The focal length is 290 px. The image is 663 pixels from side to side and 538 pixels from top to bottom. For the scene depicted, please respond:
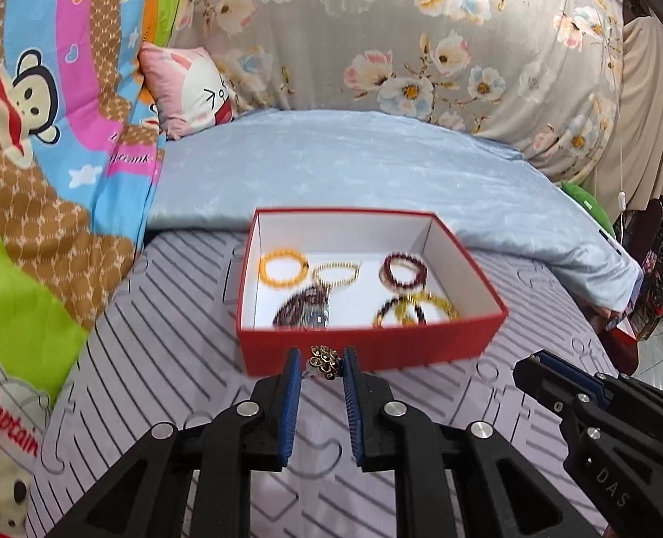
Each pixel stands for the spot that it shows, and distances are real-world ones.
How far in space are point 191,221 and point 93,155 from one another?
25.4 cm

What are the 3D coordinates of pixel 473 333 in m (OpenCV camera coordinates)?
(0.124, 0.055, 0.223)

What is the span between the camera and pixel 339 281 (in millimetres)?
330

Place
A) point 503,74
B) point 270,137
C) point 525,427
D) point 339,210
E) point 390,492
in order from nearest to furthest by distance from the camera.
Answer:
point 390,492, point 525,427, point 339,210, point 270,137, point 503,74

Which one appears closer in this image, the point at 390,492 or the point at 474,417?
the point at 390,492

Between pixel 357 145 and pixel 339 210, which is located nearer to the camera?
pixel 339 210

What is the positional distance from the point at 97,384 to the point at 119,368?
0.029 meters

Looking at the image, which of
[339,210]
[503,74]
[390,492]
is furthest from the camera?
[503,74]

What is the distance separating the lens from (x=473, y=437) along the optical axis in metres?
0.061

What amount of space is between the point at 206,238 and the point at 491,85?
117.7 centimetres

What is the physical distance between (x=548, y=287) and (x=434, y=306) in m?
0.242

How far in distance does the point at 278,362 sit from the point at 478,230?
1.174ft

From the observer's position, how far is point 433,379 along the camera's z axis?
23.5 cm

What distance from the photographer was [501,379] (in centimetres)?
23.4

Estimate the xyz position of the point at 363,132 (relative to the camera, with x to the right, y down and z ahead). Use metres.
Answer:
(0.104, -0.439, 0.839)

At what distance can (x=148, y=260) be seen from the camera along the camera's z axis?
1.070 feet

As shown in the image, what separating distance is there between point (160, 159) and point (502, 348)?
2.260 ft

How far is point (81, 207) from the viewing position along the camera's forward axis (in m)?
0.279

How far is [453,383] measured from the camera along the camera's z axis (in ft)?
0.760

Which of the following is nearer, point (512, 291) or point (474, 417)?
point (474, 417)

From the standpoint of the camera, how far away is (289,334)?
188mm

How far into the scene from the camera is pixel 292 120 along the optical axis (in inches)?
34.49

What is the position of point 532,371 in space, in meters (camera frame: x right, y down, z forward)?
(0.110, 0.054, 0.119)
